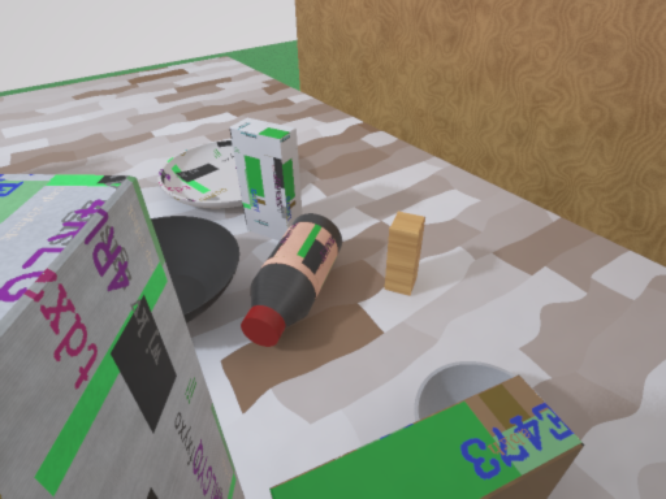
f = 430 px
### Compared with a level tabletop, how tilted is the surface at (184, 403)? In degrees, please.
~90°

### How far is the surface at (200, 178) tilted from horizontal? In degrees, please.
~0°

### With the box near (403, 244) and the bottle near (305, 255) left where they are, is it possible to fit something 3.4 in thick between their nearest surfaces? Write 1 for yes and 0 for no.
0

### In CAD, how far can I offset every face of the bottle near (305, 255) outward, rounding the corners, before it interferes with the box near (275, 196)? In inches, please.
~0.5 in

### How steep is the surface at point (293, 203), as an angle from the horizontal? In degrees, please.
~90°

